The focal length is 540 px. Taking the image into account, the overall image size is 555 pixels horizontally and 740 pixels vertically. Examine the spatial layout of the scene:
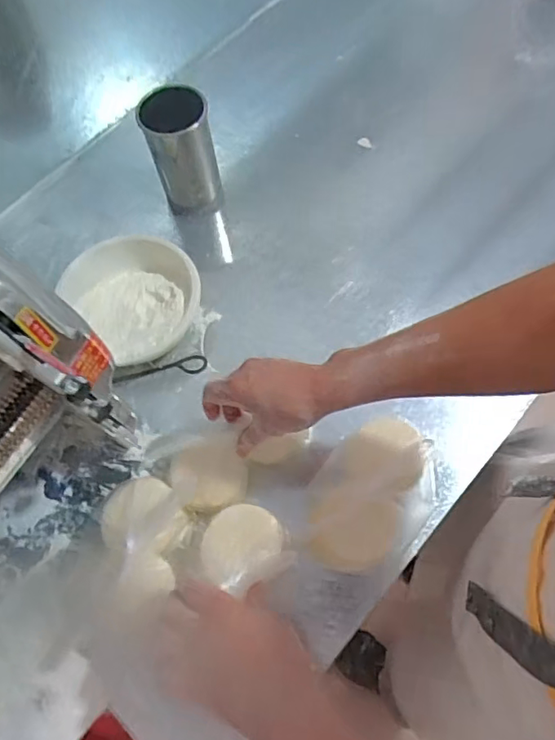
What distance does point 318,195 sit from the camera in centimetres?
87.3

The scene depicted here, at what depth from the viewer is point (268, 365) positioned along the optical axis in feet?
1.81

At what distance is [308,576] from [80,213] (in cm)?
64.9

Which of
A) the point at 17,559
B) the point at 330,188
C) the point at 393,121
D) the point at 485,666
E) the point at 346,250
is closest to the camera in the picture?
the point at 485,666

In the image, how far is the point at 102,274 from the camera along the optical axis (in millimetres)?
781

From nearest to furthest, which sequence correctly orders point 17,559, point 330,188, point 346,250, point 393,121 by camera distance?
point 17,559 < point 346,250 < point 330,188 < point 393,121

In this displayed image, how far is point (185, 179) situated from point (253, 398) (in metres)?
0.41

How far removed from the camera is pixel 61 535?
0.66m

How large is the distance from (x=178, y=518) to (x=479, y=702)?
1.221 ft

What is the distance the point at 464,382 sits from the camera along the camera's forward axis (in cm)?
45.8

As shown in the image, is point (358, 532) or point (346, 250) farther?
point (346, 250)

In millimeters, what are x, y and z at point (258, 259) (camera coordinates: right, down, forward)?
(-29, -169, 831)

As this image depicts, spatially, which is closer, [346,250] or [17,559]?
[17,559]

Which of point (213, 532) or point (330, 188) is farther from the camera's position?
point (330, 188)

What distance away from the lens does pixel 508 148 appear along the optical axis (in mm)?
927

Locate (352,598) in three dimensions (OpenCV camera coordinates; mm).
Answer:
(86, 261, 613)

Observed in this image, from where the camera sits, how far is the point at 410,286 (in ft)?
2.61

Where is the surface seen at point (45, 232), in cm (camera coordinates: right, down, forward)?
(-36.5, -21.6, 85.9)

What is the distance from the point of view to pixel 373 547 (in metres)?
0.60

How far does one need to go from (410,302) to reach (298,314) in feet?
0.54

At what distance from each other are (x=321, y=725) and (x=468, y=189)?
117.7 centimetres

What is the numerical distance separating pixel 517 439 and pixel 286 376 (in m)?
0.44

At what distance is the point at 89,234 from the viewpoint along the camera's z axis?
854 millimetres
